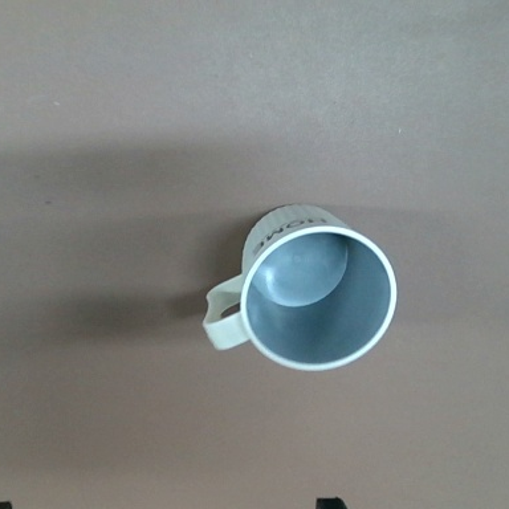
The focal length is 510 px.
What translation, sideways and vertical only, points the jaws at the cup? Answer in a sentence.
For the TCP to aim directly at the cup, the required in-plane correction is 9.5 cm right and 5.5 cm up.
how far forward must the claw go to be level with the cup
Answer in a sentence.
Only counting the approach direction, the cup is forward of the fingertip plane by 21.6 cm.
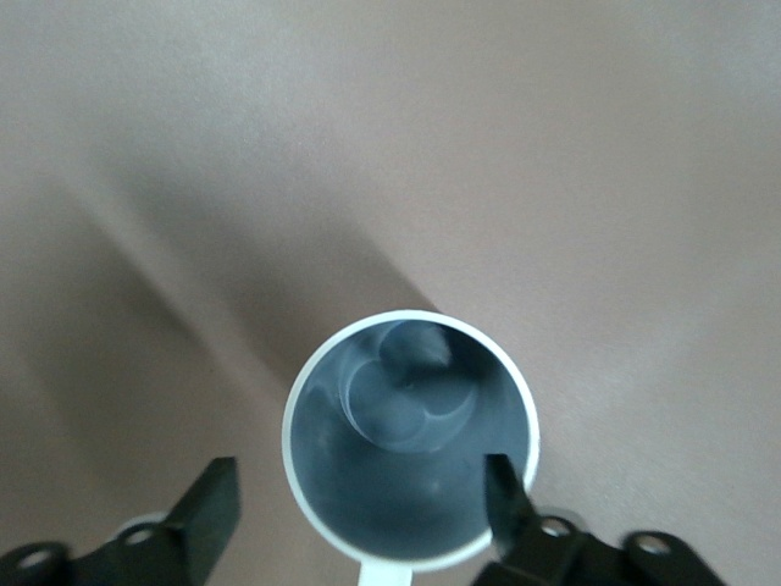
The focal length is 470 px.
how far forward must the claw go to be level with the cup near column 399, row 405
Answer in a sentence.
Only counting the approach direction, the cup is forward of the fingertip plane by 7.3 cm.
